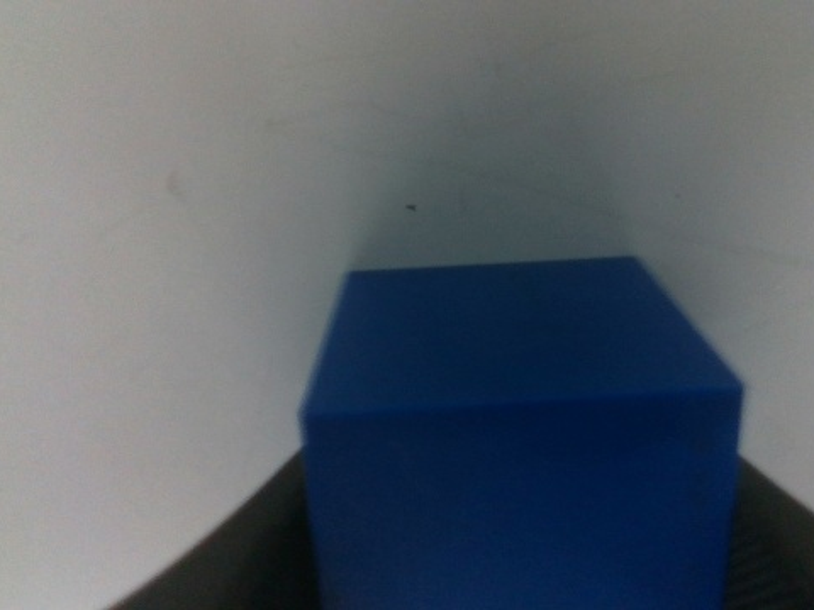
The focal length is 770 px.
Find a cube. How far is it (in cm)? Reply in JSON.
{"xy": [521, 412], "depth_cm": 9.2}
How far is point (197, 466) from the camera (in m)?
0.149
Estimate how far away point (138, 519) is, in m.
0.153
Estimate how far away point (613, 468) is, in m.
0.095
